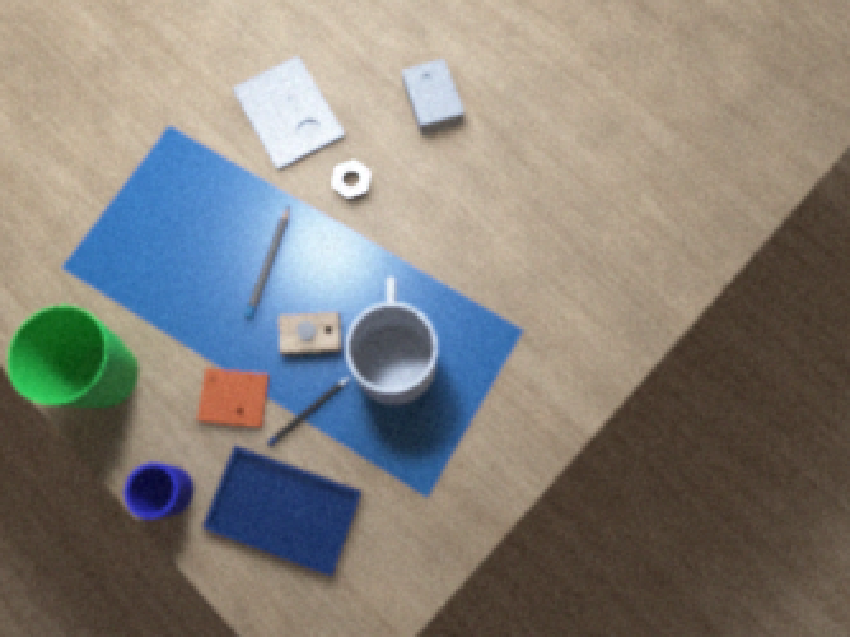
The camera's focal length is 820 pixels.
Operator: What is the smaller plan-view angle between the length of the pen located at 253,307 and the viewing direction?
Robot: 16 degrees
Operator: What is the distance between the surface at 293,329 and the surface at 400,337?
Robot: 11.7 centimeters
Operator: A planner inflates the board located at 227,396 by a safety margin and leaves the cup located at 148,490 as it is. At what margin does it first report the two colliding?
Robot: 5.0 centimeters
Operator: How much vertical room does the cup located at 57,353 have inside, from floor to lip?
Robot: 12.5 centimeters
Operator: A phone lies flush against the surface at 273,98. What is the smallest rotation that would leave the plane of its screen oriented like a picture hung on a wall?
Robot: 89 degrees
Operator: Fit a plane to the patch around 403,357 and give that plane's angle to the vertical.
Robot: 90 degrees
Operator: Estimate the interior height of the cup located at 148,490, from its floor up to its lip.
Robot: 6.1 centimeters
